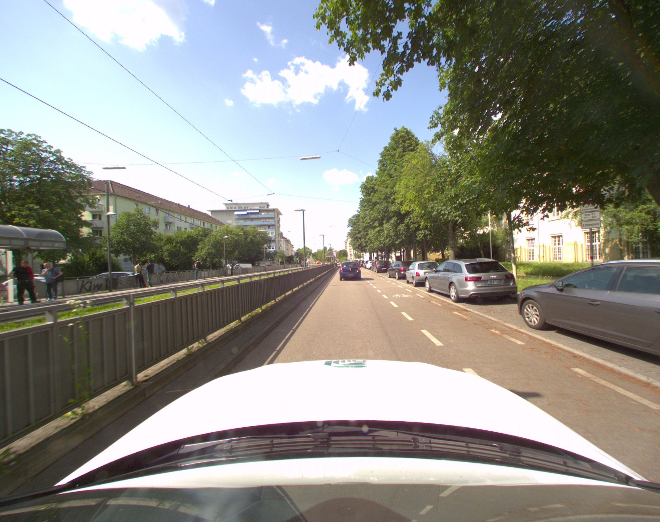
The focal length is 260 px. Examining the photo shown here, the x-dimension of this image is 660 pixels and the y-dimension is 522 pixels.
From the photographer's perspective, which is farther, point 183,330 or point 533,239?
point 533,239

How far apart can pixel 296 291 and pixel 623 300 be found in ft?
32.1

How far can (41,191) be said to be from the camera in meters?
21.6

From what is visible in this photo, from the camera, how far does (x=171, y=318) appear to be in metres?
3.59

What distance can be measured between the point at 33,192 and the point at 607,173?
34.0m

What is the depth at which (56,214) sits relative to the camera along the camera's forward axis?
22.6 meters

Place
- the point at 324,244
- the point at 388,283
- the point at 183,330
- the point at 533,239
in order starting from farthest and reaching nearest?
the point at 533,239
the point at 324,244
the point at 388,283
the point at 183,330

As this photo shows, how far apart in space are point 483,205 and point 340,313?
17.0 feet

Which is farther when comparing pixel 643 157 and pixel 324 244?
pixel 324 244

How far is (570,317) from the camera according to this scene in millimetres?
4547

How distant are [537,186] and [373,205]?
2799 cm

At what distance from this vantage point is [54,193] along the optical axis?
23939 mm

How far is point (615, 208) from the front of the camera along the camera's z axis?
756 cm

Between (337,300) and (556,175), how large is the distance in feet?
24.1

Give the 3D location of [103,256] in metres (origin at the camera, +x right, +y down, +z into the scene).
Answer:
(-25.83, -0.52, 31.37)

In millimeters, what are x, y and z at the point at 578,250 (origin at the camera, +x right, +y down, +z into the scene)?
(26610, -1128, 26791)

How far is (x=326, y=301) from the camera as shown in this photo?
9766 millimetres

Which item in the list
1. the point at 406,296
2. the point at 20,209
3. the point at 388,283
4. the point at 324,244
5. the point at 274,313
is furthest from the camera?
the point at 324,244

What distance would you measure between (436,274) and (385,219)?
19.5 m

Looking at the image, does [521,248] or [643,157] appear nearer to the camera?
[643,157]

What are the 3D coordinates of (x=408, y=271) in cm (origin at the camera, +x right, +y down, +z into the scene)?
(483, 61, 1584)

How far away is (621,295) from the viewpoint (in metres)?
3.62

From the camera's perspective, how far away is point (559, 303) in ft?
15.2
